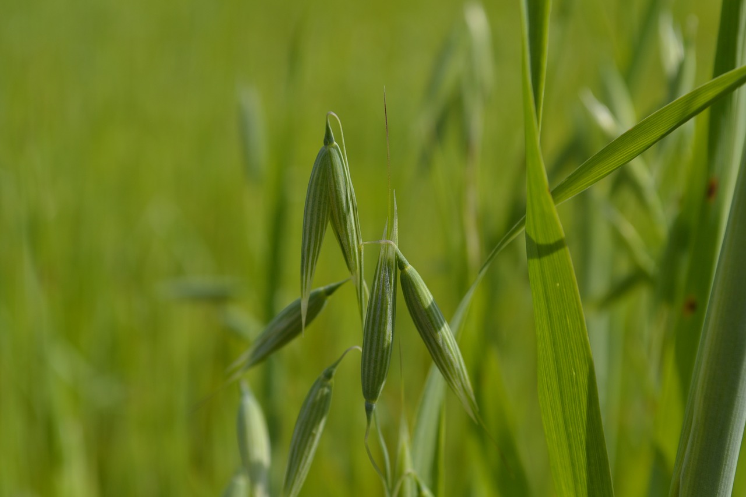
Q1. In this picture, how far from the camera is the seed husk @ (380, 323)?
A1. Roughly 10.2 cm from the viewpoint.

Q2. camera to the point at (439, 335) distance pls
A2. Somewhere near 10.6 cm.

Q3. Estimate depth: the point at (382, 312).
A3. Depth: 10.2 cm.

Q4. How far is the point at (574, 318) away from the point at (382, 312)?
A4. I'd say 2.1 cm.

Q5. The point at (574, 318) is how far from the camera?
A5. Estimated at 10.1 cm.

